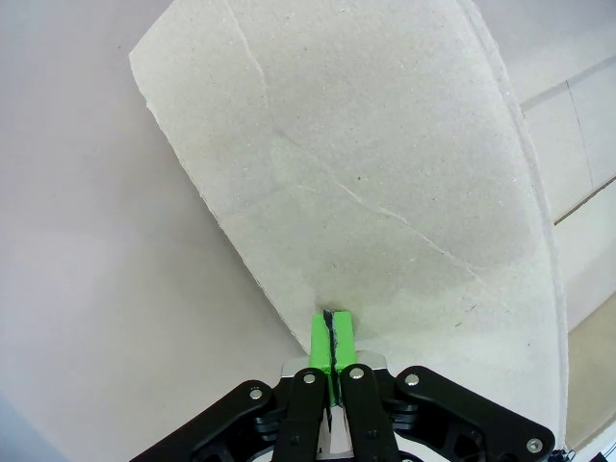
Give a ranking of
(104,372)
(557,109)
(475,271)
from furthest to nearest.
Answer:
1. (104,372)
2. (557,109)
3. (475,271)

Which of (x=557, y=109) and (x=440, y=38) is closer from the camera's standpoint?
(x=440, y=38)

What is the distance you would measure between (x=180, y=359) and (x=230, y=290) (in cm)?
7.3

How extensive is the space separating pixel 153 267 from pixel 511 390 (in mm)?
222

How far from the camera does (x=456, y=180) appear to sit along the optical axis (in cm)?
10.8

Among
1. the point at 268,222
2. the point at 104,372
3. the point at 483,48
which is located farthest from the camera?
the point at 104,372

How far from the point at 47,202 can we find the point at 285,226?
170 millimetres

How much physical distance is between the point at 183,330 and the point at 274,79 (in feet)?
0.587

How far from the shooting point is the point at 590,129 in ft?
0.631

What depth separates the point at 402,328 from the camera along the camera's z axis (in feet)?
0.494

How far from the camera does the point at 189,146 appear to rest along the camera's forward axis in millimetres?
152

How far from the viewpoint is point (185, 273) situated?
0.211 m

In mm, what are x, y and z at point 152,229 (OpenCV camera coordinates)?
(-94, -3, 200)

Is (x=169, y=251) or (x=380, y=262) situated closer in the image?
(x=380, y=262)

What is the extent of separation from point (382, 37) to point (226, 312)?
0.186 m

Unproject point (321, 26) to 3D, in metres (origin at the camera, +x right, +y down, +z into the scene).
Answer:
(0.005, -0.067, 0.098)

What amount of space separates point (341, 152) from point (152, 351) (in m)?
0.202

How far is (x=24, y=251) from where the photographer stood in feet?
0.651

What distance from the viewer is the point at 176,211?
0.648ft

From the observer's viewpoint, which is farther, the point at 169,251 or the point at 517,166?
the point at 169,251

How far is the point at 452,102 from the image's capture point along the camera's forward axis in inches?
3.74

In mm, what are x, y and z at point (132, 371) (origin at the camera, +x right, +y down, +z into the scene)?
(-136, 106, 235)

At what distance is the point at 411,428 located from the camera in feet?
0.311
